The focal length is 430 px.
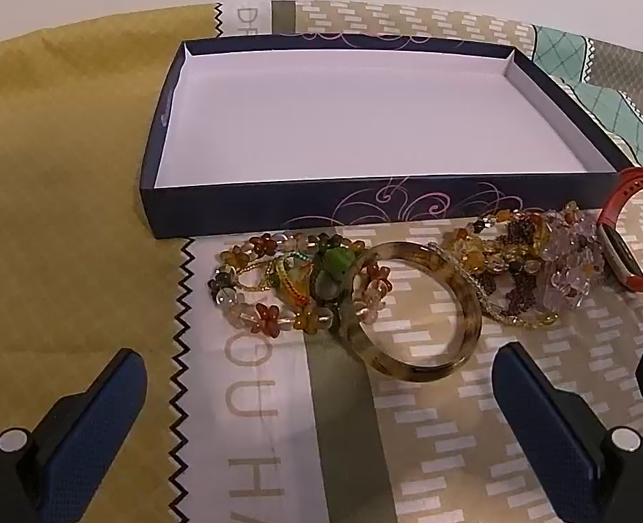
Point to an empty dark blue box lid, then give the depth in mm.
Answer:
(287,207), 198 mm

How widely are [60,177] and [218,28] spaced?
21.3 cm

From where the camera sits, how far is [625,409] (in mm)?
149

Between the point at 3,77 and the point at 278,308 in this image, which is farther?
the point at 3,77

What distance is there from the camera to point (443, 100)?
0.30 m

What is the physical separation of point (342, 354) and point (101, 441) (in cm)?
10.4

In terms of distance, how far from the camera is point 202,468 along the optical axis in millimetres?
132

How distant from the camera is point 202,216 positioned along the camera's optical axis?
19.4cm

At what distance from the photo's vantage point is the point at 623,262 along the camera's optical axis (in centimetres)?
19.1

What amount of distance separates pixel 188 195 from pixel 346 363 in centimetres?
10.0

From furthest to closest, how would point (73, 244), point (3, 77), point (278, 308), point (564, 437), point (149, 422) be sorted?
point (3, 77) → point (73, 244) → point (278, 308) → point (149, 422) → point (564, 437)

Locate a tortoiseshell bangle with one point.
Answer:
(417, 311)

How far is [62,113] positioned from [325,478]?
0.33m

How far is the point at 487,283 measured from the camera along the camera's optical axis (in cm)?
19.4

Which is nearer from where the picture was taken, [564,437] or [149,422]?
[564,437]

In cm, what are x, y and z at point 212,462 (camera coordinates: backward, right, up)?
(-13.4, -3.7, -7.0)

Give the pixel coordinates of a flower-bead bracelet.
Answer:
(277, 283)

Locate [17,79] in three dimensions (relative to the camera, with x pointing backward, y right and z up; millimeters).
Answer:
(-323, -311, 179)

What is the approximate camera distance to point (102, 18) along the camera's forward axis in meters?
0.33

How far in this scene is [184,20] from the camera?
1.104ft
